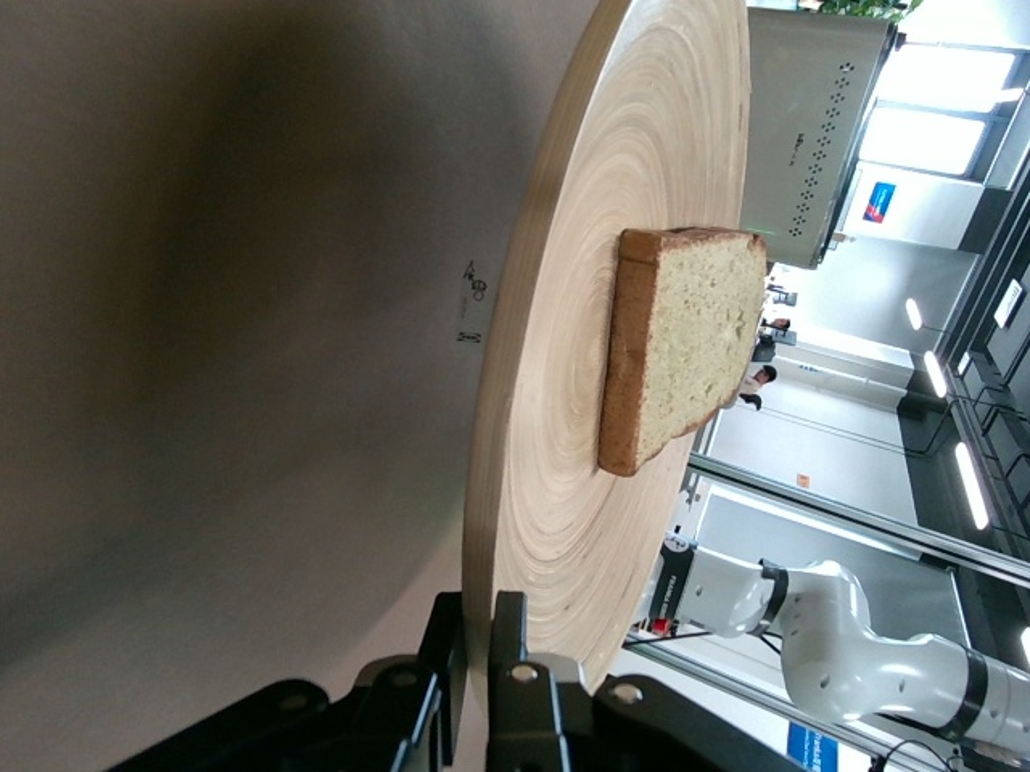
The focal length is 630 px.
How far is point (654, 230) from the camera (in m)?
0.227
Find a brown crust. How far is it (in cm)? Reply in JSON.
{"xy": [641, 248], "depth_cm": 21.7}
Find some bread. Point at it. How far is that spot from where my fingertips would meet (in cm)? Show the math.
Where the fingertips would meet: at (480, 628), depth ~ 16.4 cm
Bread: at (688, 285), depth ~ 24.0 cm
Ahead = object depth - fingertip depth = 24.0 - 16.4 = 7.6 cm
Right of the fingertips ~ 7.5 cm
Down from the fingertips ~ -10.4 cm
Straight-line distance = sqrt(ahead**2 + right**2 + down**2) = sqrt(7.6**2 + 7.5**2 + (-10.4)**2) = 14.9 cm
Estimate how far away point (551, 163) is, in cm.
13.2
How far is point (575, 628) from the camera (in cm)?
26.3
